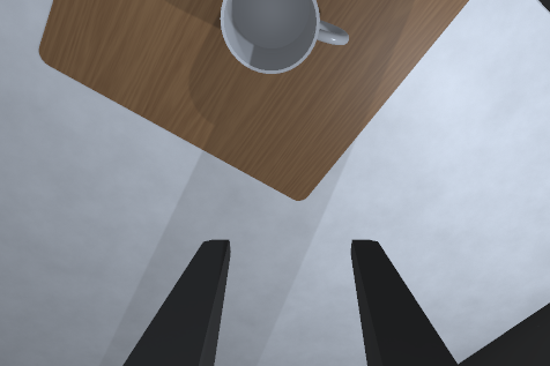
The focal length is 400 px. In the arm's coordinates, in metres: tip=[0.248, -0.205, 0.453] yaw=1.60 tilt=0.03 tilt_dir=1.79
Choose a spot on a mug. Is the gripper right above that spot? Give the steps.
Mug: pixel (273, 17)
Spot straight below the gripper: (279, 21)
Offset right in the picture ≈ -0.006 m
Offset up in the picture ≈ 0.004 m
Picture right, in the arm's axes = (cos(yaw), sin(yaw)) = (cos(1.60), sin(1.60)) = (-0.029, 1.000)
Picture up, in the arm's axes = (-sin(yaw), cos(yaw)) = (-1.000, -0.029)
Move = offset right × picture right + offset up × picture up = -0.006 × (-0.029, 1.000) + 0.004 × (-1.000, -0.029) = (-0.004, -0.006) m
Target = tip + move = (0.248, -0.205) + (-0.004, -0.006) = (0.244, -0.211) m
Distance to move = √((-0.004)² + (-0.006)²) = 0.007 m
Lined up (within 0.02 m)? 0.007 < 0.02, so yes
